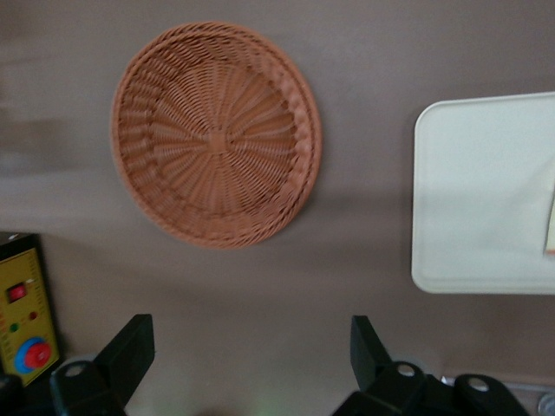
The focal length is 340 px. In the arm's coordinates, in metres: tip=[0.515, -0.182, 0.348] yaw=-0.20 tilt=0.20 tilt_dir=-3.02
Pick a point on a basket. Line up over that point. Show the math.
Basket: at (216, 134)
Going straight down, the gripper lands at: (314, 195)
Offset right in the picture ≈ -0.138 m
Offset up in the picture ≈ 0.088 m
Picture right, in the arm's axes = (cos(yaw), sin(yaw)) = (cos(-0.20), sin(-0.20)) = (0.980, -0.199)
Picture up, in the arm's axes = (-sin(yaw), cos(yaw)) = (0.199, 0.980)
Move = offset right · picture right + offset up · picture up = -0.138 · (0.980, -0.199) + 0.088 · (0.199, 0.980) = (-0.118, 0.114) m
Goal = tip + move = (0.515, -0.182) + (-0.118, 0.114) = (0.397, -0.068) m
Distance to move = √((-0.118)² + 0.114²) = 0.164 m
Lined up already (within 0.02 m)? 0.164 ≥ 0.02, so no
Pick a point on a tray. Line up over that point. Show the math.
Tray: at (472, 198)
Going straight down, the gripper lands at: (314, 195)
Offset right in the picture ≈ 0.213 m
Offset up in the picture ≈ 0.000 m
Picture right, in the arm's axes = (cos(yaw), sin(yaw)) = (cos(-0.20), sin(-0.20)) = (0.980, -0.199)
Picture up, in the arm's axes = (-sin(yaw), cos(yaw)) = (0.199, 0.980)
Move = offset right · picture right + offset up · picture up = 0.213 · (0.980, -0.199) + 0.000 · (0.199, 0.980) = (0.209, -0.042) m
Goal = tip + move = (0.515, -0.182) + (0.209, -0.042) = (0.724, -0.224) m
Distance to move = √(0.209² + (-0.042)²) = 0.213 m
Lined up already (within 0.02 m)? 0.213 ≥ 0.02, so no
